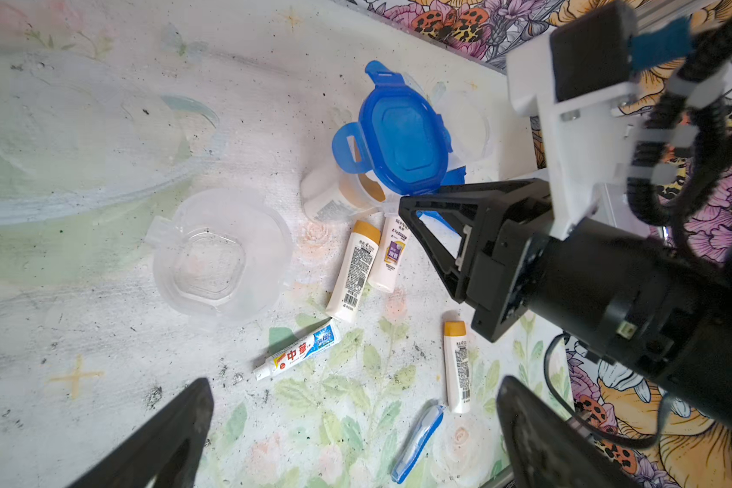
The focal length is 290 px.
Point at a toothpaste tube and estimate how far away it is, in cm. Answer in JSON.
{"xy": [325, 337], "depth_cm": 34.1}
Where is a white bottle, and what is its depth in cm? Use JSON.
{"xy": [458, 367], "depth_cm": 42.3}
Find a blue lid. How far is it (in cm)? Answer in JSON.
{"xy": [400, 136], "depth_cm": 22.3}
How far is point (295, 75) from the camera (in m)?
0.378
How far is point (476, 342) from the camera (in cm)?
48.6
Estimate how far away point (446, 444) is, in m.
0.424
